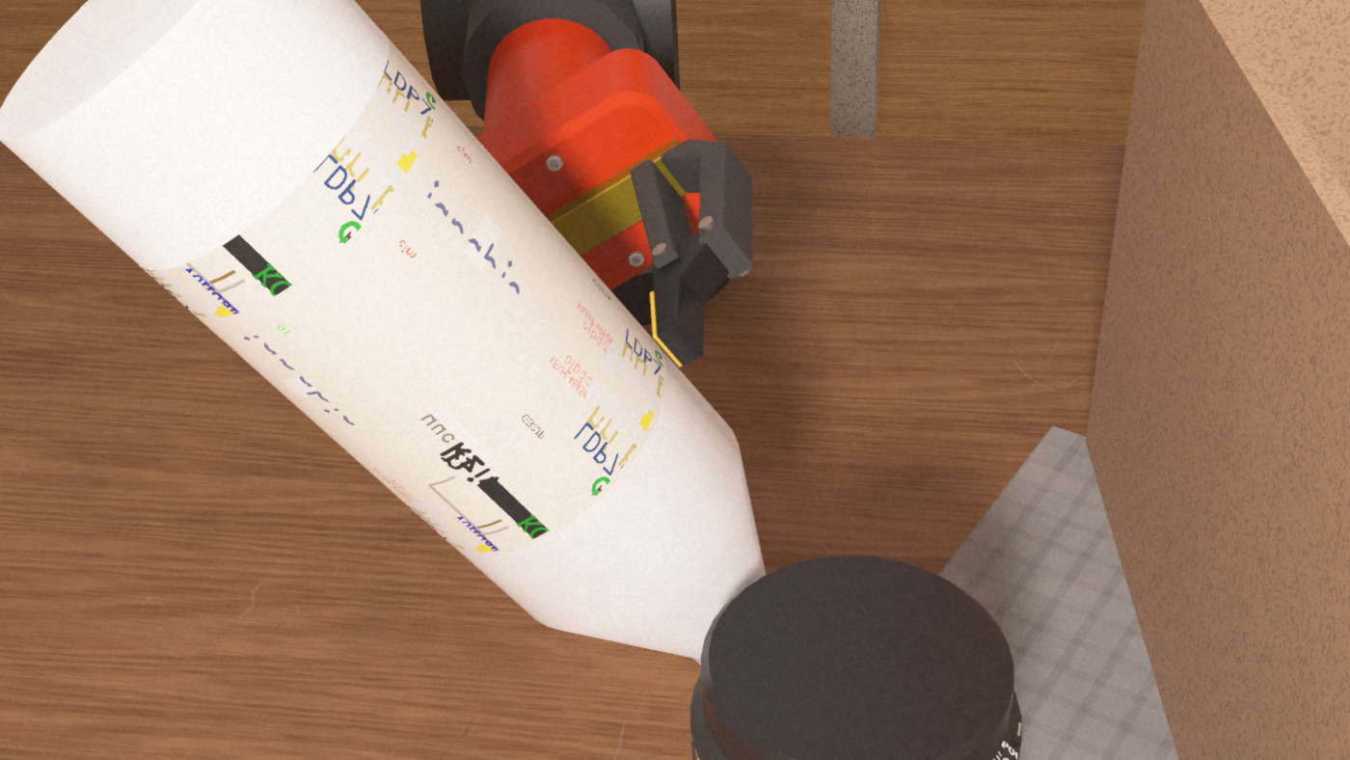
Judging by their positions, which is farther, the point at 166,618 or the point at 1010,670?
the point at 166,618

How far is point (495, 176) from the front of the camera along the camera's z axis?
1.208 ft

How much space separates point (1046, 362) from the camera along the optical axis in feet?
2.326

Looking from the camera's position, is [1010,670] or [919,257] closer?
[1010,670]

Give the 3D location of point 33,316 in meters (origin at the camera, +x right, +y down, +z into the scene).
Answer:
(-0.316, -0.031, 0.778)

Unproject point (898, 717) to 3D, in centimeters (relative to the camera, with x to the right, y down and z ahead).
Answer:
(5.2, 7.8, 36.6)

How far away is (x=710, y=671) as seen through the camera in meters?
0.381

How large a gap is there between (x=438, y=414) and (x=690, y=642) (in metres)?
0.116

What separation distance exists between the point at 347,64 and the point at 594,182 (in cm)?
15.4

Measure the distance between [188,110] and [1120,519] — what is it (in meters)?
0.405

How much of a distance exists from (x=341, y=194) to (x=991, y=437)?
0.397m

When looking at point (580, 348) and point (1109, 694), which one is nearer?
point (580, 348)

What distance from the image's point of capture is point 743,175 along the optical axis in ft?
1.492

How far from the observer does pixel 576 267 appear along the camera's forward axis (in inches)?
15.21

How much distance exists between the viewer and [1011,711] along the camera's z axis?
1.249 ft

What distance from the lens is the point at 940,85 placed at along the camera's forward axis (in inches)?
104.71

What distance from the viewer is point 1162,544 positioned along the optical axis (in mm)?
539
